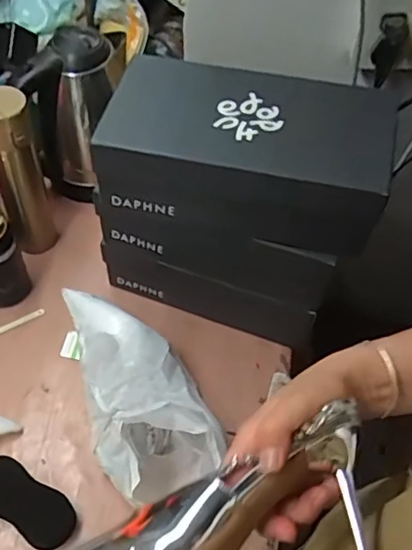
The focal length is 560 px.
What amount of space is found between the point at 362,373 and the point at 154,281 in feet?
1.39

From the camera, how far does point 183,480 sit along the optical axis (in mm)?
645

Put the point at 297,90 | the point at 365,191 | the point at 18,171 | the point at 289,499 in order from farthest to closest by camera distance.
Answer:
the point at 18,171 → the point at 297,90 → the point at 365,191 → the point at 289,499

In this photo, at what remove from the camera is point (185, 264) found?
0.73 m

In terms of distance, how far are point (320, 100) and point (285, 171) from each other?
0.12 metres

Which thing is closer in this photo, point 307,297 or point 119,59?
point 307,297

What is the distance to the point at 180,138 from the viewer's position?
59.0 centimetres

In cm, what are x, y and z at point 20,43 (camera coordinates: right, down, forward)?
(-26.6, -32.5, 84.9)

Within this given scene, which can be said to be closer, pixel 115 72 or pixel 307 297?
pixel 307 297

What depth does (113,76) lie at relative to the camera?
83.6cm

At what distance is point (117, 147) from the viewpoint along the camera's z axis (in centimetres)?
59.3

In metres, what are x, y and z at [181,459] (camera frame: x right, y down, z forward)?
(-0.029, 0.223, 0.654)

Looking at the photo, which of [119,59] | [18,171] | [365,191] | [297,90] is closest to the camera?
[365,191]

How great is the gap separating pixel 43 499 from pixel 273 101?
509 mm

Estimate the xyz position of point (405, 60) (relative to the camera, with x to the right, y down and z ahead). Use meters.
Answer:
(0.242, -0.256, 0.771)

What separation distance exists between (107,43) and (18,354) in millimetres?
444

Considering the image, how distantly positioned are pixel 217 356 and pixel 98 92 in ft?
1.35

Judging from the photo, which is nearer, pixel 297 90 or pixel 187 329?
pixel 297 90

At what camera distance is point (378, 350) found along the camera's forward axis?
0.42m

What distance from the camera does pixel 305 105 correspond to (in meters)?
0.64

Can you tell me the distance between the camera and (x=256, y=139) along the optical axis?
60.7cm

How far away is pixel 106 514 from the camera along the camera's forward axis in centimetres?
60.0

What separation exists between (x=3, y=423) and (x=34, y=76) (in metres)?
0.46
